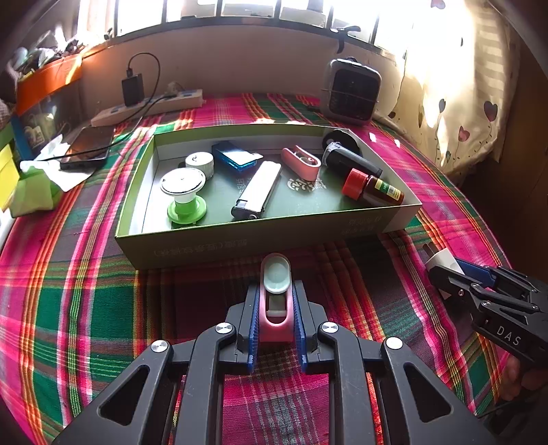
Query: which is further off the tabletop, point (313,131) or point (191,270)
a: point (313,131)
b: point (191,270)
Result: a
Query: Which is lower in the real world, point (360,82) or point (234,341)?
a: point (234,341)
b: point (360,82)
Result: a
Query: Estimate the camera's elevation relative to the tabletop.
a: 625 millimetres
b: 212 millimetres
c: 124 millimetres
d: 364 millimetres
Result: c
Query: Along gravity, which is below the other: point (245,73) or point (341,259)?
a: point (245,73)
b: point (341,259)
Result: b
